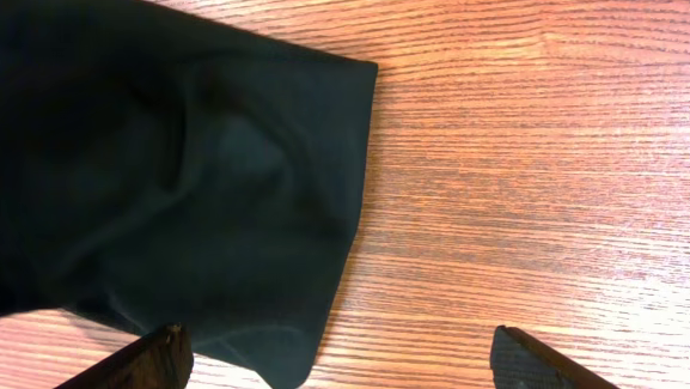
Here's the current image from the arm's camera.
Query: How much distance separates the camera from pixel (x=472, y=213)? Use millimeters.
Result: The z-distance from the camera to pixel (x=472, y=213) is 180 mm.
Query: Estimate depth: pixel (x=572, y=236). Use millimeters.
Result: Pixel (x=572, y=236) sits 173 mm from the camera.
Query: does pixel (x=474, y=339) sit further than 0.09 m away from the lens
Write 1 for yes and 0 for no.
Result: 1
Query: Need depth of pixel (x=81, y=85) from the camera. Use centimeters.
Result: From the lens, pixel (x=81, y=85) is about 20.6 cm away.
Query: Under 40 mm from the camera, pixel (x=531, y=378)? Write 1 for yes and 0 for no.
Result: 0
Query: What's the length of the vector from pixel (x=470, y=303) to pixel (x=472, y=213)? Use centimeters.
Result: The 3D distance between pixel (x=470, y=303) and pixel (x=472, y=213) comes to 4.7 cm.
